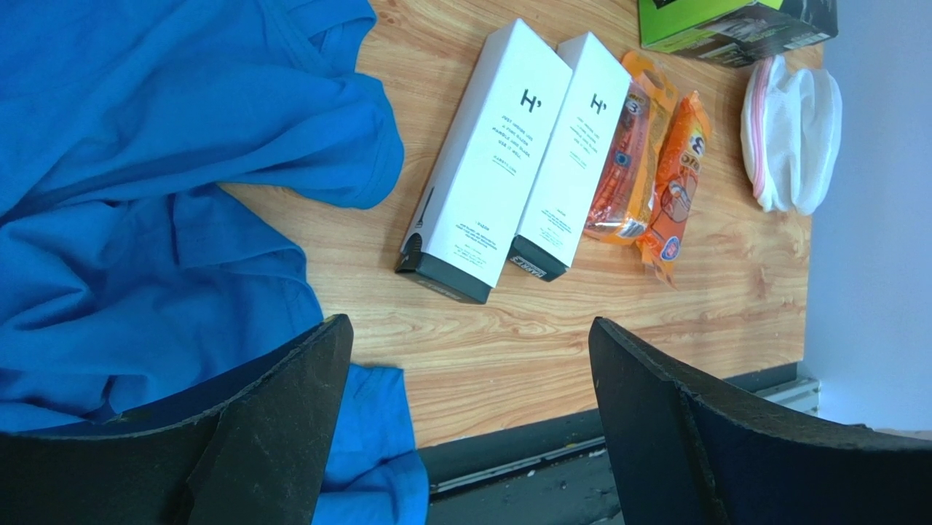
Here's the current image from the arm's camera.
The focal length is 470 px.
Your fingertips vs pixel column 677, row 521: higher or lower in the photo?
Higher.

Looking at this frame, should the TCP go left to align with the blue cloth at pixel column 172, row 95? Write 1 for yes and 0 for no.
1

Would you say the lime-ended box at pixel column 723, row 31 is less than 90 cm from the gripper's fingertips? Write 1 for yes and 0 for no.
1

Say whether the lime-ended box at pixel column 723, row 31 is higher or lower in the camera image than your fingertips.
Higher.

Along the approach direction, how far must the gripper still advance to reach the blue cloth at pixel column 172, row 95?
3.7 in.

